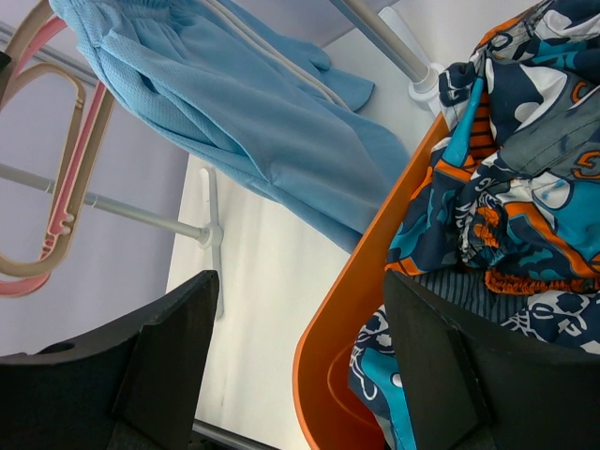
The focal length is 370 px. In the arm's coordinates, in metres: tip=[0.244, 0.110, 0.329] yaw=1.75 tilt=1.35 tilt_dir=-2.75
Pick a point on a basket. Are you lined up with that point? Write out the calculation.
Basket: at (366, 282)
Spot straight below the gripper: (522, 336)
Offset right in the image: about -0.086 m
Offset up in the image: about 0.045 m
Image right, in the arm's axes = (cos(yaw), sin(yaw)) = (cos(1.75), sin(1.75)) = (-0.178, 0.984)
Image up, in the arm's axes = (-sin(yaw), cos(yaw)) = (-0.984, -0.178)
Move = offset right * image right + offset up * image up = -0.086 * (-0.178, 0.984) + 0.045 * (-0.984, -0.178) = (-0.029, -0.093) m
Target = tip + move = (0.244, 0.110) + (-0.029, -0.093) = (0.215, 0.017) m
Distance to move = sqrt((-0.029)^2 + (-0.093)^2) = 0.097 m
Lined up (within 0.02 m)? 0.097 >= 0.02, so no
